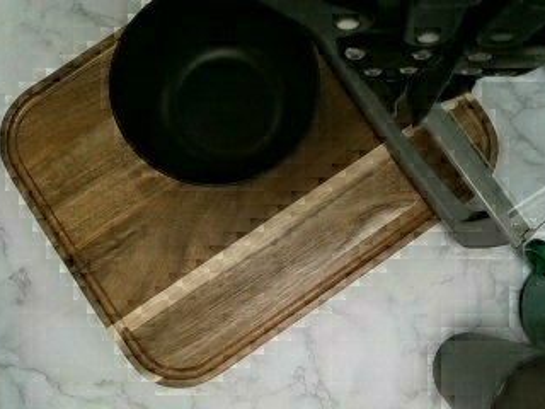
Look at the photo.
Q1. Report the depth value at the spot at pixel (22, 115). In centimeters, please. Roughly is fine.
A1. 50 centimetres

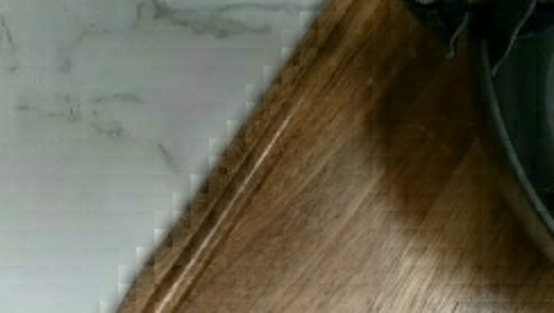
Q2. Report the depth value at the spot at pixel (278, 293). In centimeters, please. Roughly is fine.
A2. 22 centimetres

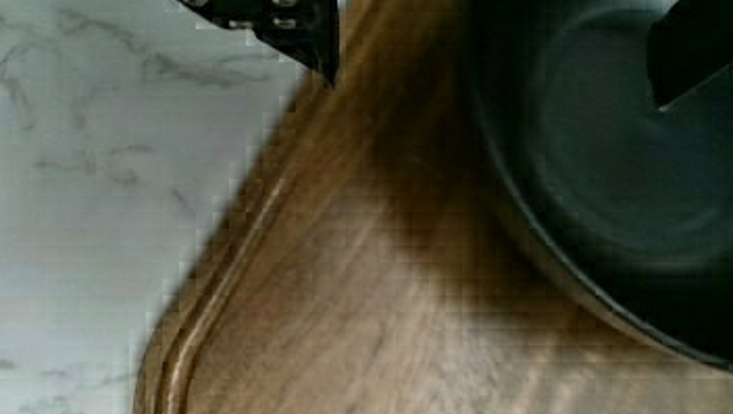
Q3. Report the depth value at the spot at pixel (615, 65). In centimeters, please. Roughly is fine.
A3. 23 centimetres

